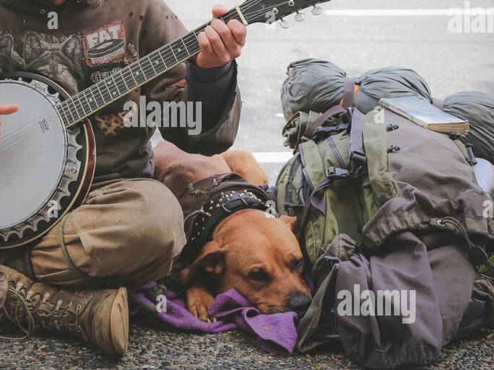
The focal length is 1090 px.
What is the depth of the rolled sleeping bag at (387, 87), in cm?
388.7
